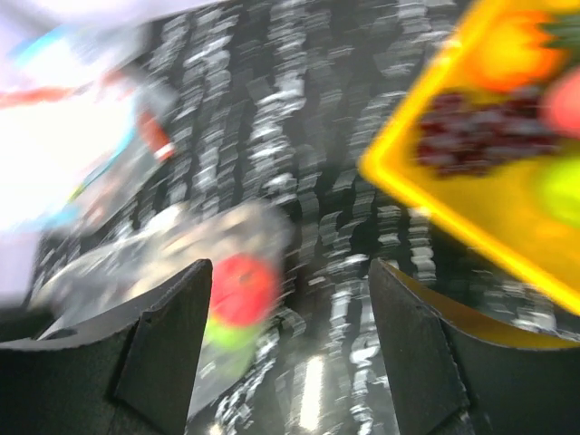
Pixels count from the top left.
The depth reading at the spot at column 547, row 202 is 13.4 inches.
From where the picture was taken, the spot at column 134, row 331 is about 3.1 inches away.
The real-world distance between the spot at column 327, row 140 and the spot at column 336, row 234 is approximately 5.0 inches.
